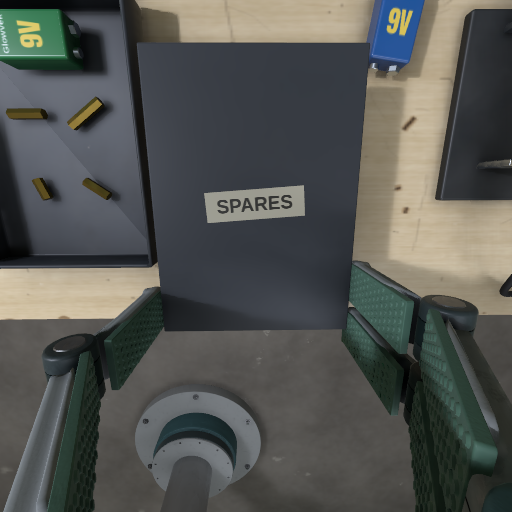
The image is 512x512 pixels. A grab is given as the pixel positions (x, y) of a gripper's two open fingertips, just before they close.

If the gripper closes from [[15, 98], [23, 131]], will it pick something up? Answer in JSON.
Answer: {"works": true}

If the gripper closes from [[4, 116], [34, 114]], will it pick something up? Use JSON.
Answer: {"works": false, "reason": "finger_hits_object"}

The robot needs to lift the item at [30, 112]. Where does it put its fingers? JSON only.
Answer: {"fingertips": [[25, 91], [34, 137]]}

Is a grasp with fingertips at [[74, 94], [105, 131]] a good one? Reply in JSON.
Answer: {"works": true}

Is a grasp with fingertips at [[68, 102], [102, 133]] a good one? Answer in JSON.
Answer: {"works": true}

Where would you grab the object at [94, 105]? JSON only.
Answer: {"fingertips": [[73, 95], [103, 133]]}

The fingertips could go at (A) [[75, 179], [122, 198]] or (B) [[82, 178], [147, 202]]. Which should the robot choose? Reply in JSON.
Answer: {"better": "A", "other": "blocked"}

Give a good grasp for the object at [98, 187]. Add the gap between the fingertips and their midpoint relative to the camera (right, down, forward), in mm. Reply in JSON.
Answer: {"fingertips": [[91, 205], [108, 171]], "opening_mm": 29, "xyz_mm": [-116, -50, 196]}

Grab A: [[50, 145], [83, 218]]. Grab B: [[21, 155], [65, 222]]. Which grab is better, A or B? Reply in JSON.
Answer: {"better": "B", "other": "misses"}

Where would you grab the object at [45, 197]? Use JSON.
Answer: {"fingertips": [[29, 163], [60, 214]]}

